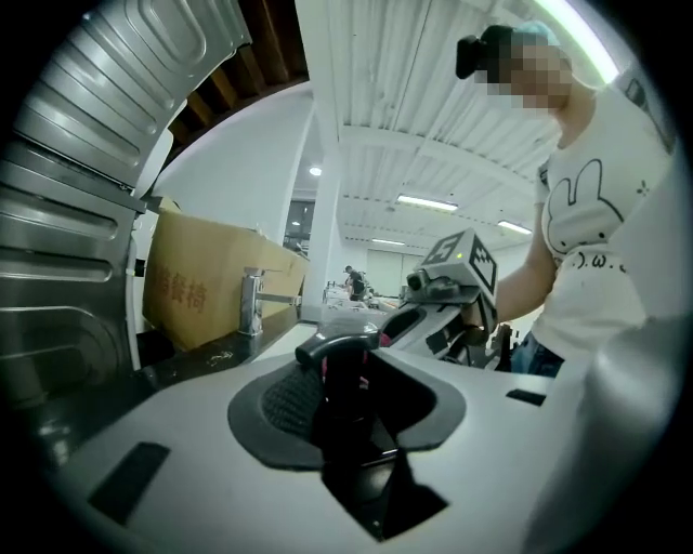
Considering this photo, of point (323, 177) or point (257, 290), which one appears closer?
point (257, 290)

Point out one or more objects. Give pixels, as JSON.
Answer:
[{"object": "black soap dispenser", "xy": [344, 372]}]

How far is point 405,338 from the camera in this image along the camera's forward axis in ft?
0.418

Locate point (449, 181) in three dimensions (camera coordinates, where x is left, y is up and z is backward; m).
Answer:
(-1.860, 1.575, -2.343)

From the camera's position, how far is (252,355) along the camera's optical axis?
27.1 cm

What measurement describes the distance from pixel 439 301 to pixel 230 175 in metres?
1.520

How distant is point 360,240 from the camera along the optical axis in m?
4.081

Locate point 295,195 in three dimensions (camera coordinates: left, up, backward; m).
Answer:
(1.244, 1.951, -3.885)

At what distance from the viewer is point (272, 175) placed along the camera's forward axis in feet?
3.356

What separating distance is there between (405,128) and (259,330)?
2.460 meters

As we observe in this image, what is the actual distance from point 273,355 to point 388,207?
365.2cm

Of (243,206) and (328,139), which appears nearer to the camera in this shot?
(243,206)

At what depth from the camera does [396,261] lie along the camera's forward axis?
4.093 m

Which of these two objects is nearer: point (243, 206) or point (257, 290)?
point (257, 290)

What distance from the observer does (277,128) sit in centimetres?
105.2

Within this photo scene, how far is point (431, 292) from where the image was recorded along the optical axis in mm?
162

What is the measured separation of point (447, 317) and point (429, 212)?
4164 millimetres

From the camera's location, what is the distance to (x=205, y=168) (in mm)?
1015
